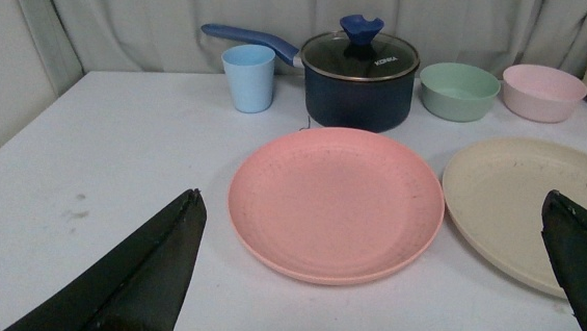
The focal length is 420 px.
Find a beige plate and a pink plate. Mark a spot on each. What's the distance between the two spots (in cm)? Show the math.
Beige plate: pixel (514, 204), depth ~ 45.5 cm
Pink plate: pixel (336, 202), depth ~ 46.0 cm
Offset across the image ~ 19.7 cm
Depth offset = 46.0 - 45.5 = 0.5 cm
Total distance = sqrt(offset across the image**2 + depth offset**2) = sqrt(19.7**2 + 0.5**2) = 19.7 cm
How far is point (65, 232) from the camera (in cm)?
42.3
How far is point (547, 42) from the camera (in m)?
0.667
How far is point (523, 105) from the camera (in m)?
0.616
